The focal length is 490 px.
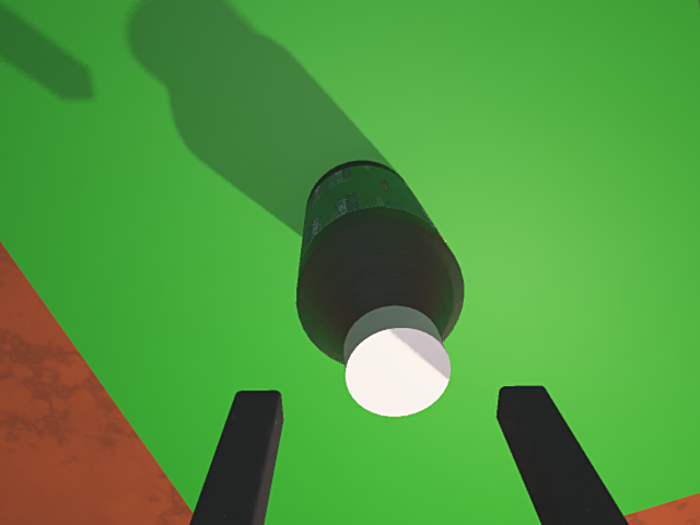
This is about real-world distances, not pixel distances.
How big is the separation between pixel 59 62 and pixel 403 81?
172mm

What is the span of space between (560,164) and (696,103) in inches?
3.02

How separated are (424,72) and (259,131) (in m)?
0.091

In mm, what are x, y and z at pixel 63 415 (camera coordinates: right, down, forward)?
(-189, 101, 326)

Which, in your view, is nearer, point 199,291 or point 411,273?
point 411,273

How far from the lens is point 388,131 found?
0.265m

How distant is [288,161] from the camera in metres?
0.268

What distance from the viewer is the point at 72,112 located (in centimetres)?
25.3

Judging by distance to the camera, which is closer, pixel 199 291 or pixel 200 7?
pixel 200 7

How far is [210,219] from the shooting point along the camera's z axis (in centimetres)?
27.8

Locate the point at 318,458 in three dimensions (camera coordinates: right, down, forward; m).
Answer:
(-0.022, 0.139, 0.349)

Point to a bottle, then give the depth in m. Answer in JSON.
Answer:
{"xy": [378, 288], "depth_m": 0.154}

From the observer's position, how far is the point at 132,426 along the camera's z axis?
33.0 centimetres

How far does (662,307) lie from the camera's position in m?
0.315

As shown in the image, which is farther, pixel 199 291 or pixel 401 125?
pixel 199 291

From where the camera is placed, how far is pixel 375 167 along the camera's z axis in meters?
0.254

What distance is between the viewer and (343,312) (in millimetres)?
157

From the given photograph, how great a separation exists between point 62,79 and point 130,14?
0.157ft
